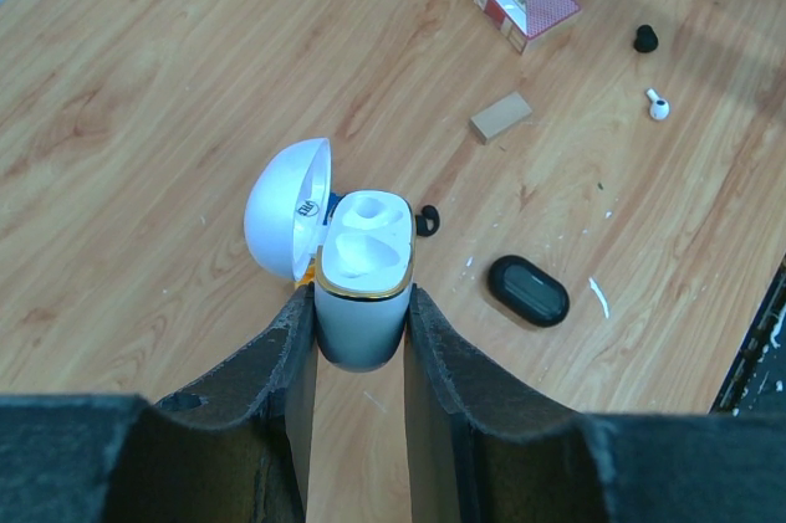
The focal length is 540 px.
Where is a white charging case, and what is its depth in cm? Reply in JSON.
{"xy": [356, 246], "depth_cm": 12.3}
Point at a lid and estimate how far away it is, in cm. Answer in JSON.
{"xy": [290, 191], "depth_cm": 11.7}
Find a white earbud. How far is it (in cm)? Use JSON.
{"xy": [659, 107], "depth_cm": 46.6}
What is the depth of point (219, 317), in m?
0.419
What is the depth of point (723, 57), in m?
0.495
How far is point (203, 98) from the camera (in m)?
0.474
